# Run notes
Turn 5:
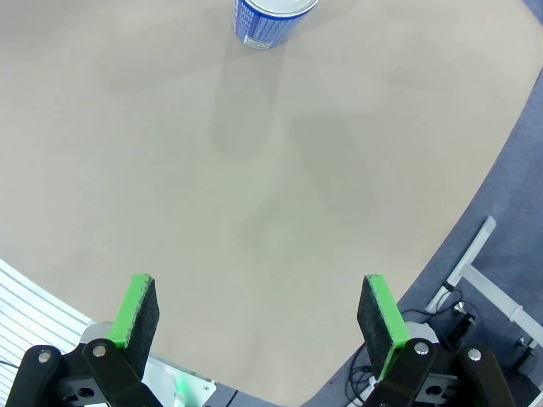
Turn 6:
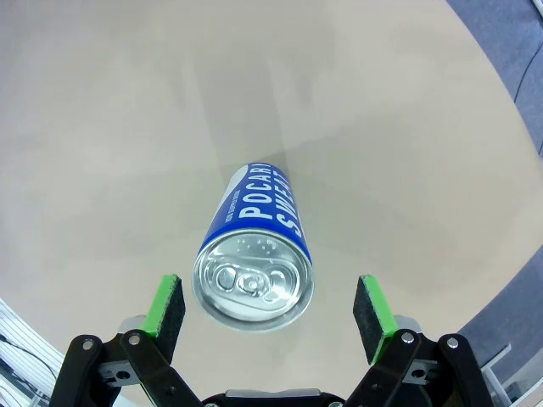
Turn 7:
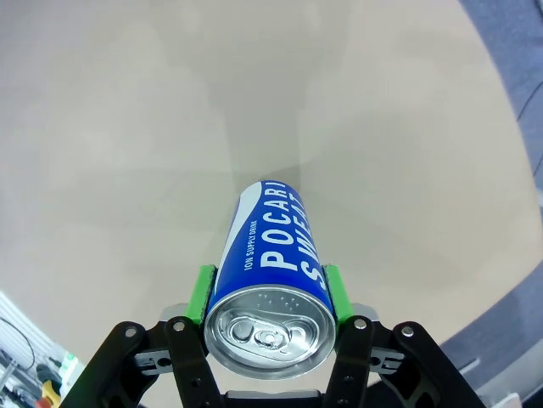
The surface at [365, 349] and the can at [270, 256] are 5.1 cm apart.
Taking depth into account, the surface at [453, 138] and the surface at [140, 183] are 27.1 cm apart.
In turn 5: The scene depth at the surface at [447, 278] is 145.3 cm.
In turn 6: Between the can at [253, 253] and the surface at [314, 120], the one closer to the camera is the can at [253, 253].
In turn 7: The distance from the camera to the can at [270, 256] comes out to 11.9 cm.
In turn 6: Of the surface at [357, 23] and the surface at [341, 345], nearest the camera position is the surface at [357, 23].
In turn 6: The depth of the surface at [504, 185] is 25.5 cm.
